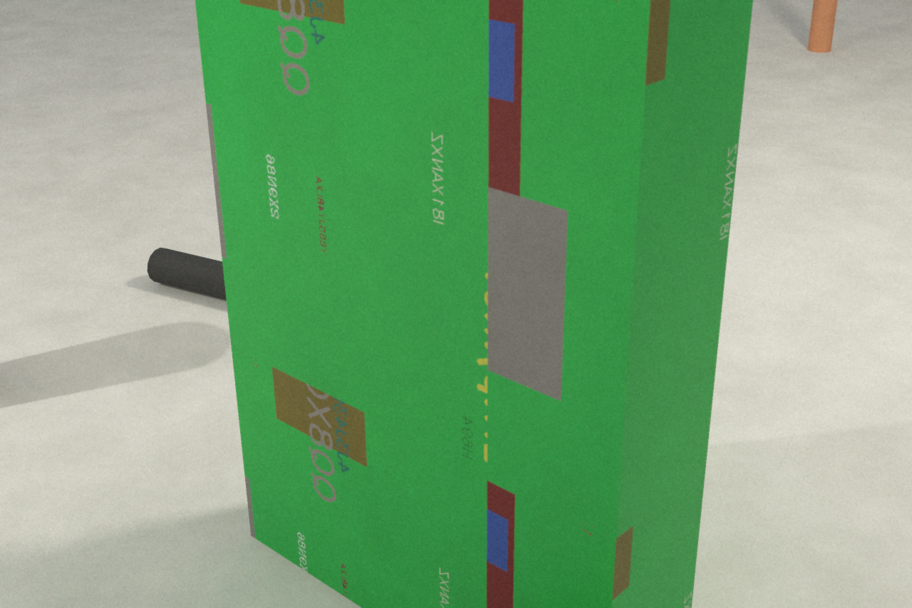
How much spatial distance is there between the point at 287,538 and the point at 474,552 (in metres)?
0.125

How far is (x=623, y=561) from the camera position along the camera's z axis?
0.389 meters

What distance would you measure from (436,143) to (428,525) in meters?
0.157

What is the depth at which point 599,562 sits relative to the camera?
390 mm

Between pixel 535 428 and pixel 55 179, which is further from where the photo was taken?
pixel 55 179

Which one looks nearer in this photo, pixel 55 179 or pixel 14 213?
pixel 14 213

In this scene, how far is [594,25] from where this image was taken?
320 millimetres

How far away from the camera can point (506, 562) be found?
42.4 centimetres

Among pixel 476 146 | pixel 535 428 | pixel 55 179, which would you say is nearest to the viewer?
pixel 476 146

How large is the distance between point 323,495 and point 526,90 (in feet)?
0.734

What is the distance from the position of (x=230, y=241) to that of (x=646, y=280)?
0.202 m

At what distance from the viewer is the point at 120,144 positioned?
1.108 m

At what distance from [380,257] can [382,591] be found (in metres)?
0.156

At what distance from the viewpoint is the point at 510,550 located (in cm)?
42.1

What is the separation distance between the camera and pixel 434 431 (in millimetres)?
428

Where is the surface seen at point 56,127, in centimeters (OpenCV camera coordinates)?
(-40.1, -17.8, 116.1)

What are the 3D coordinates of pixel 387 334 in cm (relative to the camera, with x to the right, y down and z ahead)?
(-2.5, 1.1, 42.8)

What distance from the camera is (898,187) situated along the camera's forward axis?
3.218 ft

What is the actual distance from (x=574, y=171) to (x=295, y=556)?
26.6 cm

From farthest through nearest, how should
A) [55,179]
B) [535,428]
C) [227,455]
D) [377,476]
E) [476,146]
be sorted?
[55,179], [227,455], [377,476], [535,428], [476,146]

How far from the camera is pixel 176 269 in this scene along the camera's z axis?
79.0 centimetres

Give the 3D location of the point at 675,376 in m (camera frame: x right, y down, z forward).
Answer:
(0.072, 0.024, 0.379)

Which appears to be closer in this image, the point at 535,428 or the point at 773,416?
the point at 535,428
